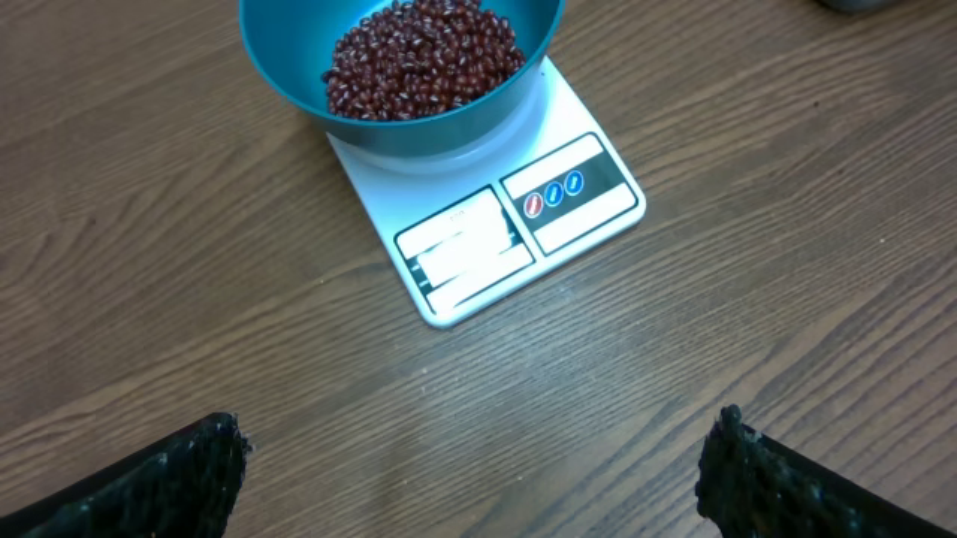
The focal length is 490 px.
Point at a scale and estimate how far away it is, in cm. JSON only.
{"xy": [489, 209], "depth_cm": 29.3}
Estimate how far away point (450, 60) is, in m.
0.28
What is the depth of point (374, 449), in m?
0.28
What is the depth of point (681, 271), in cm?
29.4
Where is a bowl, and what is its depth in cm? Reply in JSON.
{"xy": [293, 29], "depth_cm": 28.1}
